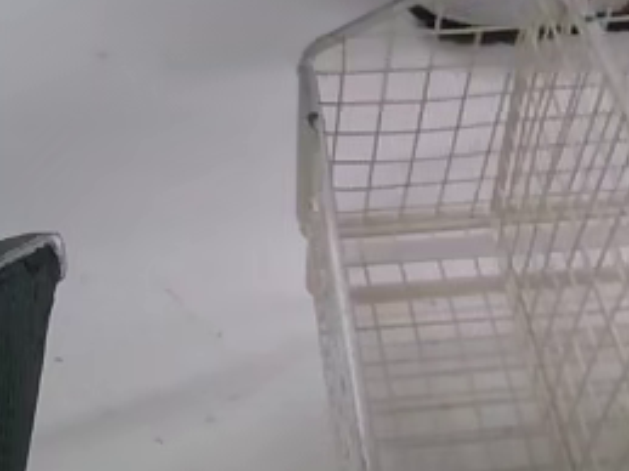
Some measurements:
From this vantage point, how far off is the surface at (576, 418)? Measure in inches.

I'd say 12 inches.

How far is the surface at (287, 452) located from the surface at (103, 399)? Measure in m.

About 0.06 metres apart.

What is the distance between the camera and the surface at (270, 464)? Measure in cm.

The depth is 29 centimetres.

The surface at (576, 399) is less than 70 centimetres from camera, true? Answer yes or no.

Yes

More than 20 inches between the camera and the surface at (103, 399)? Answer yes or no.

No

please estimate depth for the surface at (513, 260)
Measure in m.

It's about 0.35 metres away.

